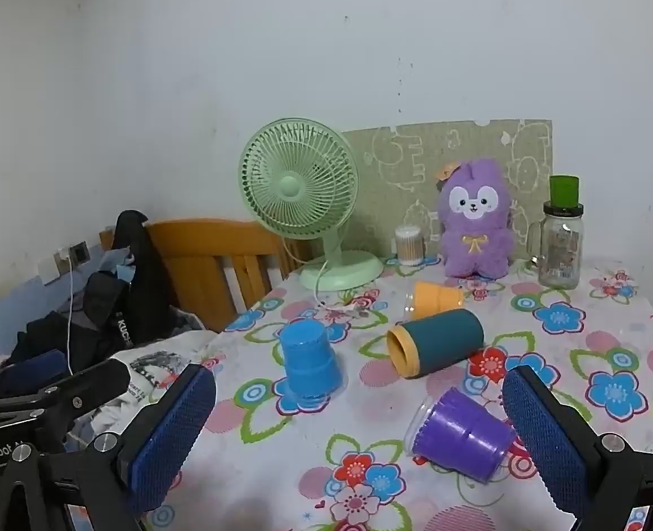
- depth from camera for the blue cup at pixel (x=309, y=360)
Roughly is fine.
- 0.37m
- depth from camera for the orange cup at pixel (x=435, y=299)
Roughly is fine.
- 0.45m
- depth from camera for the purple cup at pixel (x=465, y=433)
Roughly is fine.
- 0.23m
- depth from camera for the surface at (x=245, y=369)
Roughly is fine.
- 0.47m
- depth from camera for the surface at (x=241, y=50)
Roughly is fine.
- 0.72m
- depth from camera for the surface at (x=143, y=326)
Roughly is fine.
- 0.94m
